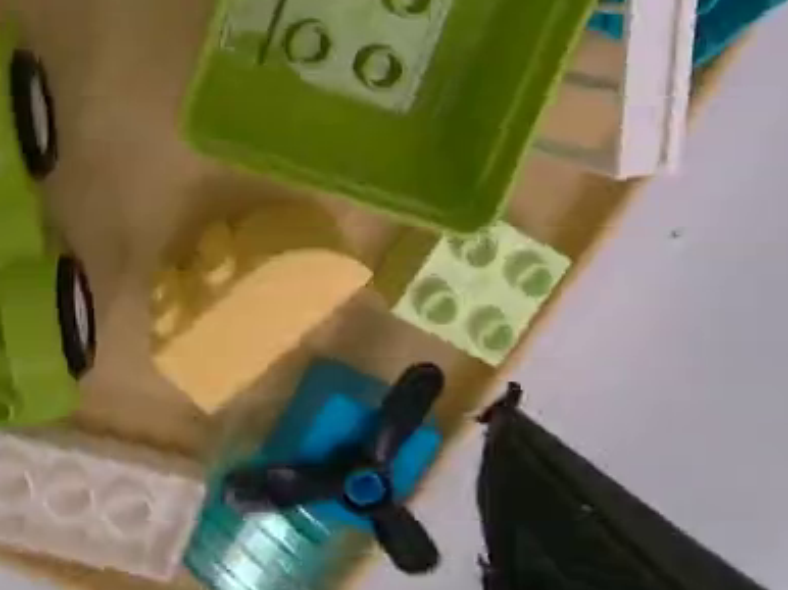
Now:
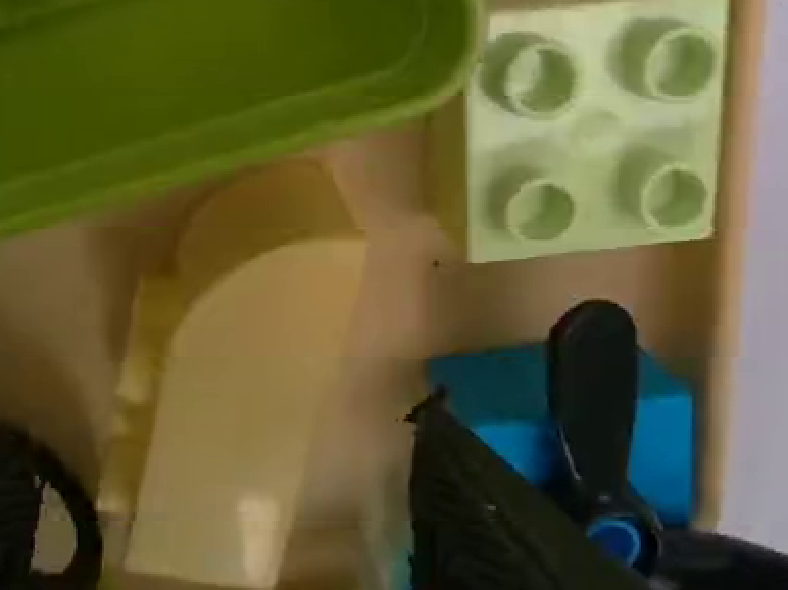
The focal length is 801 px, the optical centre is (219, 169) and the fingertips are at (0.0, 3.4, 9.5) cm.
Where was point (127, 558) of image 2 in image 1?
[154, 358]
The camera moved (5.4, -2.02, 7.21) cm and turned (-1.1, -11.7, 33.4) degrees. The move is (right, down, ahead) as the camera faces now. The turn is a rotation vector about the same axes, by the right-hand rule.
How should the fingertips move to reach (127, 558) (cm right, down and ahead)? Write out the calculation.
Same point in image 1: (154, 358)
Lens distortion: small
Without the rotation = (154, 358) rotated by (1.1, 11.7, -33.4) degrees = (421, 304)
Parallax in x = 421 − 127 = 294 px
Pixels from centre = 421 − 219 = 202 px
Depth = (focal length × move right − pixels from centre × move ahead) ÷ parallax = (801 × 5.4 − 202 × 7.21) ÷ 294 = (4325.4 − 1456.42) ÷ 294 = 2868.98 ÷ 294 = 9.8 cm
Right of the camera = (x − centre x) × depth ÷ focal length = (127 − 219) × 9.8 ÷ 801 = -1.1 cm
Down from the camera = (y − centre y) × depth ÷ focal length = (558 − 169) × 9.8 ÷ 801 = 4.8 cm
Offset = (right, down, depth) − fingertips = (-1.1, 4.8, 9.8) − (0.0, 3.4, 9.5) = (-1.1, 1.4, 0.3) cm
Is that point where the fingertips would close? maybe
